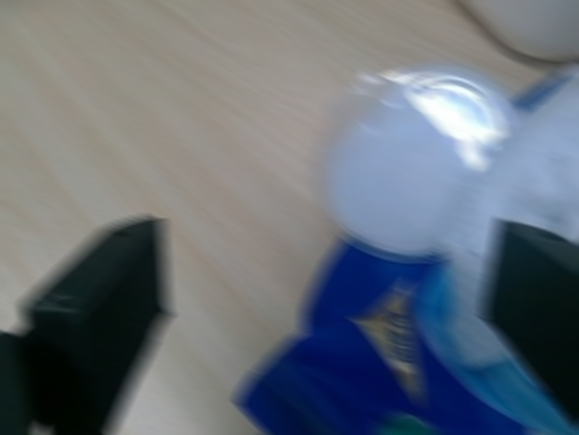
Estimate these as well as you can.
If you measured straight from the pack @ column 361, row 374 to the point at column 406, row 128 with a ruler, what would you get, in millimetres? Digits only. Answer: 94
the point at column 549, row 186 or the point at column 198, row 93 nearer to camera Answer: point at column 549, row 186
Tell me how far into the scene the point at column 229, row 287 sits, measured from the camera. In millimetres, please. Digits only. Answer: 189
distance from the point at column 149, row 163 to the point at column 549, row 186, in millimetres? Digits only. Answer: 173
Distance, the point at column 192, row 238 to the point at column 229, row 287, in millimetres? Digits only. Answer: 30
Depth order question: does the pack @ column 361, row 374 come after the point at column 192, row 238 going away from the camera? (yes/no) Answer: no
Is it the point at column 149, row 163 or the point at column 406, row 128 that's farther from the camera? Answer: point at column 149, row 163
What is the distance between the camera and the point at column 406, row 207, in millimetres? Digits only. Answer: 163
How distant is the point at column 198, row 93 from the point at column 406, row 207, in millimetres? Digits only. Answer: 141
